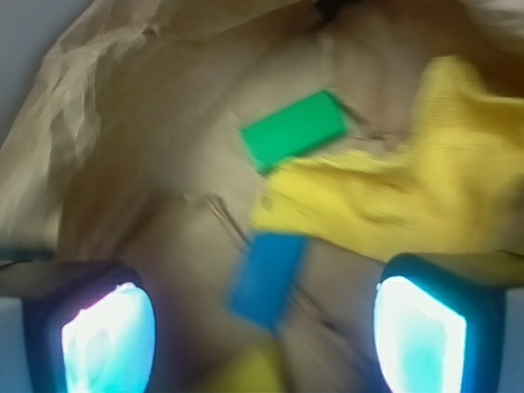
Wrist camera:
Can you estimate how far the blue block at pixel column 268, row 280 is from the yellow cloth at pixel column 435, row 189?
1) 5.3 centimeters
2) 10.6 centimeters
2
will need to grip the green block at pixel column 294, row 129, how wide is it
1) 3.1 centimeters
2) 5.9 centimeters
1
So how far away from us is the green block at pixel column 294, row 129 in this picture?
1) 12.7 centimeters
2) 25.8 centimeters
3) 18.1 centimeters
3
